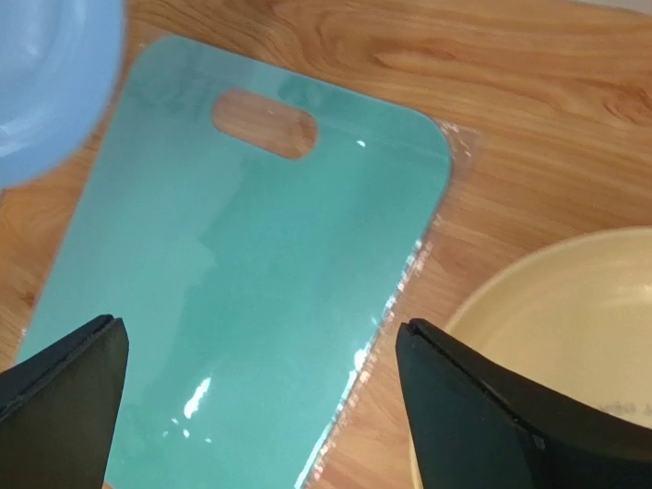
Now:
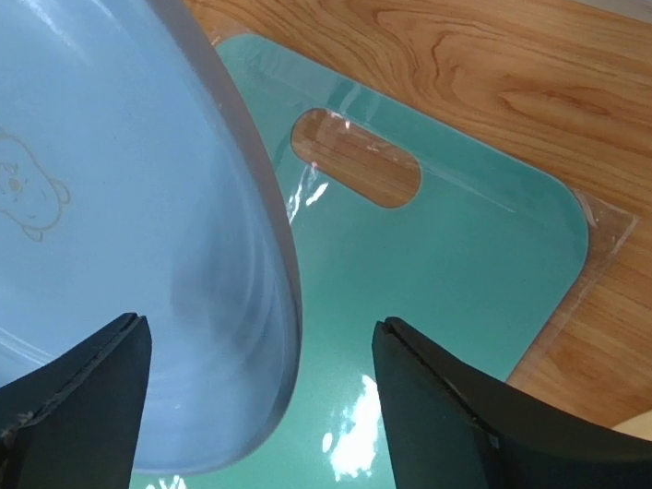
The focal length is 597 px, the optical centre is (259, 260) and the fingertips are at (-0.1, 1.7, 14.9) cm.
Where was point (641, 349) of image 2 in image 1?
[499, 236]
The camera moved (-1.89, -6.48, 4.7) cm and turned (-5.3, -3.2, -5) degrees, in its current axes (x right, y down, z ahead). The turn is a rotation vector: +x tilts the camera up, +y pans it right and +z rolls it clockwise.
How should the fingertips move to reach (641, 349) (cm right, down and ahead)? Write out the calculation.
Same point in image 1: (499, 236)
Lens distortion: small
Without the rotation = (499, 236) rotated by (5.3, 3.2, 5) degrees = (544, 202)
Shift in y = 202 - 349 = -147 px
Pixels from centre = 202 - 260 = -58 px
Depth = (focal length × move down - pixels from centre × move ahead) / shift = (597 × (-6.48) - (-58) × 4.7) / (-147) = (-3868.56 - (-272.6)) / (-147) = -3595.96 / (-147) = 24.5 cm
Right of the camera ≈ 15.9 cm
Down from the camera ≈ 3.7 cm
From the fingertips = (right, down, depth) - fingertips = (15.9, 3.7, 24.5) - (-0.1, 1.7, 14.9) = (16.0, 2.0, 9.6) cm
Between the fingers? no
